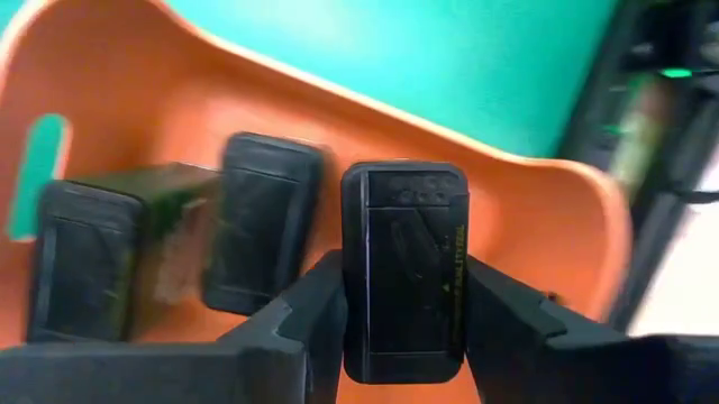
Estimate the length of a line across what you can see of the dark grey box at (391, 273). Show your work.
Real size ≈ 2.9 cm
Edge pixels: (343, 273), (464, 273)
Size in pixels = 464 - 343 = 121 px
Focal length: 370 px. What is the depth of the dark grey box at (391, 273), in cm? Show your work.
Depth = focal length · real size / size in pixels = 370 · 2.9 / 121 = 8.9 cm
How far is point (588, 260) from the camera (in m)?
0.14
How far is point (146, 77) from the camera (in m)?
0.15
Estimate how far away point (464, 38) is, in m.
0.19
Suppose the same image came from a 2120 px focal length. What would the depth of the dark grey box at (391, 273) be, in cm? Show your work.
Depth = focal length · real size / size in pixels = 2120 · 2.9 / 121 = 50.8 cm
